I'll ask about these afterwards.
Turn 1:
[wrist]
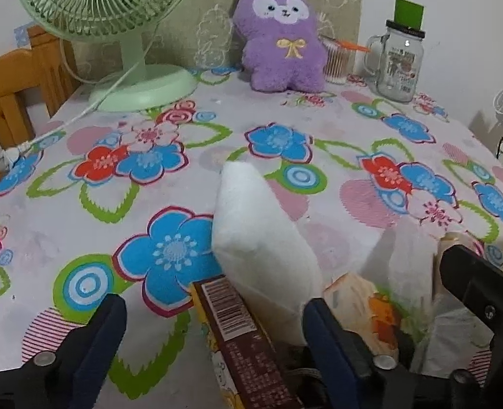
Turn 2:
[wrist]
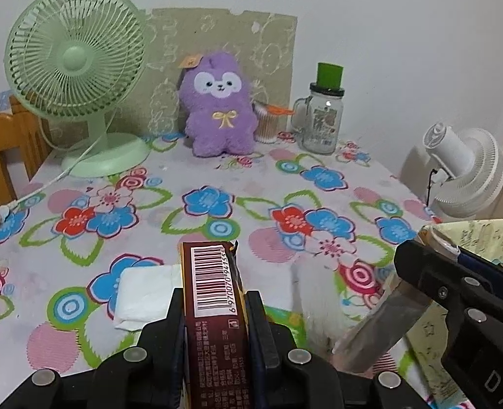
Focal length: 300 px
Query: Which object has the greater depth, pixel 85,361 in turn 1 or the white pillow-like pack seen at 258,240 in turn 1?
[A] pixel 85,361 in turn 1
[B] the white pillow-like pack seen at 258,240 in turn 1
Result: B
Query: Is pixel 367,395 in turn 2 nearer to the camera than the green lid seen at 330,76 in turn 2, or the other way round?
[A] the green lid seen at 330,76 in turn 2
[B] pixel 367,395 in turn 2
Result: B
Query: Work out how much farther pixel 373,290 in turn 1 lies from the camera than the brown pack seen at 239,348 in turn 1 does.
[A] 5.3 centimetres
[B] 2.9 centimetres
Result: B
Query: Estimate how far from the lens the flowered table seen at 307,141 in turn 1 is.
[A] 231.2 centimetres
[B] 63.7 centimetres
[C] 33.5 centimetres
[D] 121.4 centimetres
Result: C
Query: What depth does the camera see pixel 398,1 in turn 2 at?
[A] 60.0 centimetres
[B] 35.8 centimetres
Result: A
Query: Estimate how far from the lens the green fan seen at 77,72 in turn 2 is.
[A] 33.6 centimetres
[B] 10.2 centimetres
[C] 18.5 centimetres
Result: A
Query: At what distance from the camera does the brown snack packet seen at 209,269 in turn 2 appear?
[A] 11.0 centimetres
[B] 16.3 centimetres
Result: A
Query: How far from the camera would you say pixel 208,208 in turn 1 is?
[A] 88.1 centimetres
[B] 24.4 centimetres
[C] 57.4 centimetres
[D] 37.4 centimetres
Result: B
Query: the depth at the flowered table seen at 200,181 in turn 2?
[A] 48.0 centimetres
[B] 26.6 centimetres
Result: A
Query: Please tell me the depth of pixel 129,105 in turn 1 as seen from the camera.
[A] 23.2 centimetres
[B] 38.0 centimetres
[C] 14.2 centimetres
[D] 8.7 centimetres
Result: B
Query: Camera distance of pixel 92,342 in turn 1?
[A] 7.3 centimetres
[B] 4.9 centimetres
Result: A
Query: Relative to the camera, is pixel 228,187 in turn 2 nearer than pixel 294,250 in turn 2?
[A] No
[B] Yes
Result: A
